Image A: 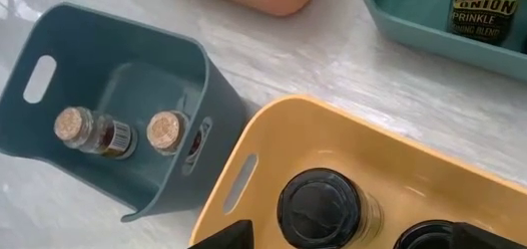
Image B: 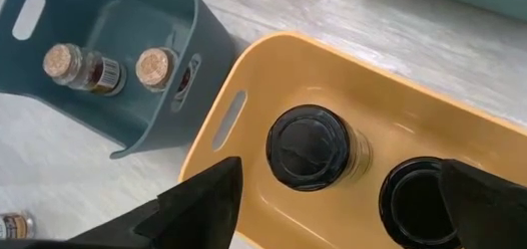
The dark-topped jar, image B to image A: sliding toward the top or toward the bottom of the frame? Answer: toward the bottom
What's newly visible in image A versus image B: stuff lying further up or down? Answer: up
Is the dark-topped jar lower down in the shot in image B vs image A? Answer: no
